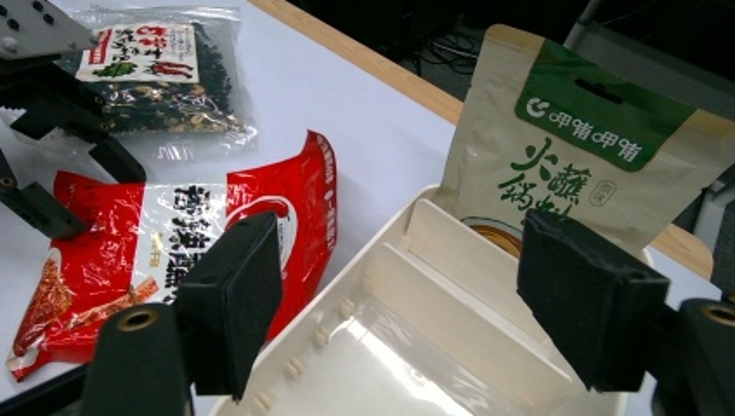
Report the point-to-point distance between the beige pouch at pixel column 572, row 148 and the spot at pixel column 331, row 302. I need it in cm. Return JSON.
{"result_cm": 16.6}
Looking at this photo, what's the depth of the cream tray at pixel column 416, row 347? I need it in cm. Return JSON.
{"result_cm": 25.2}
distance from camera to the spot at pixel column 413, row 295? I need it in cm. Return JSON.
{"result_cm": 23.7}
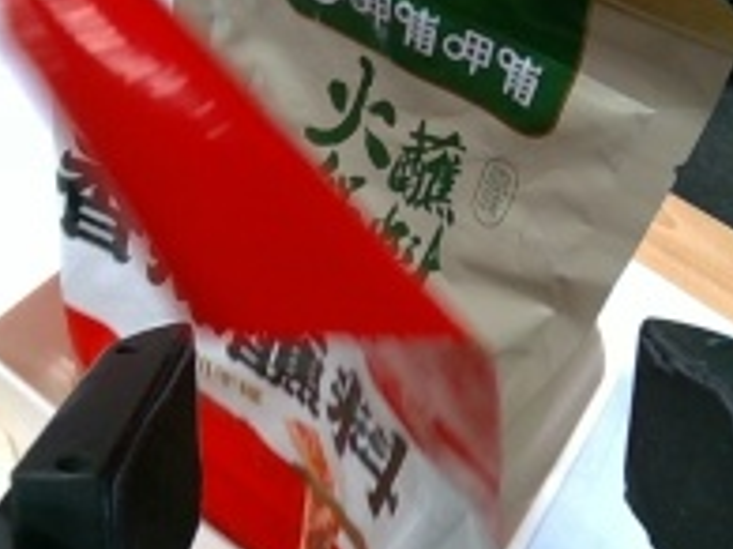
Report the point-to-point distance between the green label at pixel column 460, row 54 and the spot at pixel column 437, row 520. I need it in cm. Return JSON.
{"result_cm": 9.5}
Looking at this photo, what's the depth of the green label at pixel column 460, row 54? I need it in cm. Return JSON.
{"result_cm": 17.4}
distance from camera to the spot at pixel column 328, row 438? I need it in cm. Return JSON.
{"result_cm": 15.7}
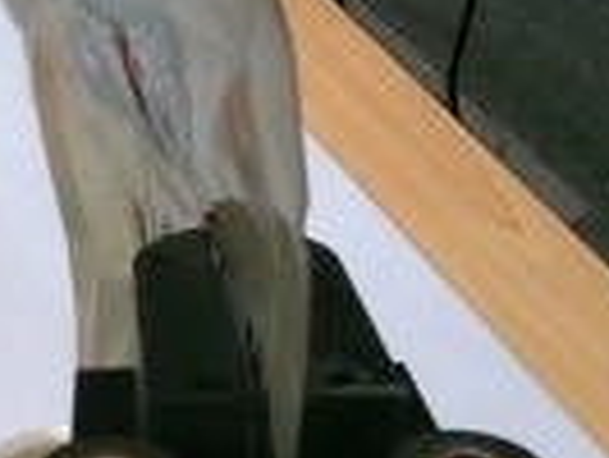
Report the point-to-point distance between the spot at pixel column 208, row 451 and the spot at pixel column 382, row 258. I need it in cm. Return JSON.
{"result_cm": 24.7}
Looking at this photo, what's the depth of the spot at pixel column 505, row 203? I need it in cm. Return JSON.
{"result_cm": 37.3}
distance from camera to the spot at pixel column 583, row 180? I need it in cm. Return JSON.
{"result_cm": 140.9}
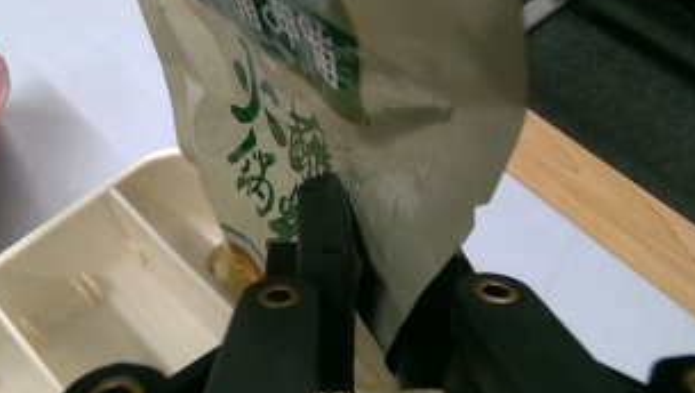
Report the point-to-point distance between the spot at pixel column 606, row 129 and the spot at pixel column 26, row 195. I need it in cm. Return JSON.
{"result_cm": 136.6}
Looking at this photo, what's the depth of the spot at pixel column 74, row 270? I need it in cm. Return JSON.
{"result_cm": 18.2}
distance from camera to the spot at pixel column 545, row 92? I need it in cm. Return JSON.
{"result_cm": 133.3}
